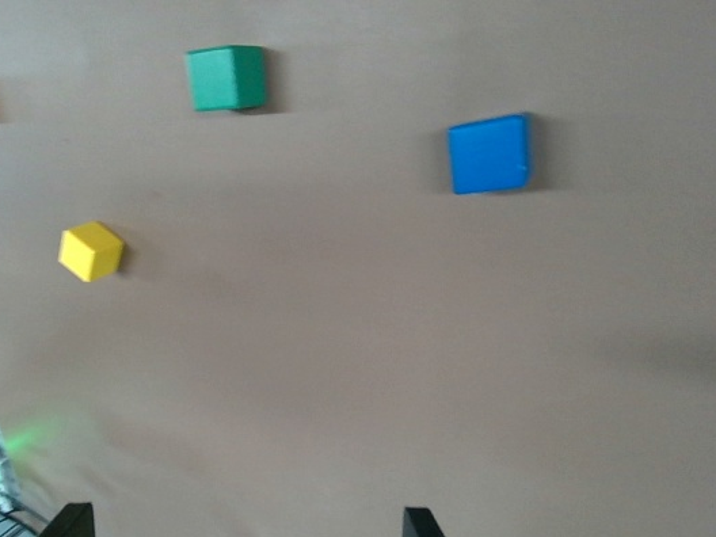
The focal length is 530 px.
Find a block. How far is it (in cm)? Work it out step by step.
Position in the image: (227, 73)
Endpoints: (189, 81), (264, 74)
Apparent span = √((264 - 189)² + (81 - 74)²) = 75 px
Actual span ≈ 6.8 cm
Distance = focal length × actual span / apparent span = 530 × 6.8 / 75 = 48.1 cm
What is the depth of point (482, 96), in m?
0.40
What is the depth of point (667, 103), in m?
0.35
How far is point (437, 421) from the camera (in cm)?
53.7
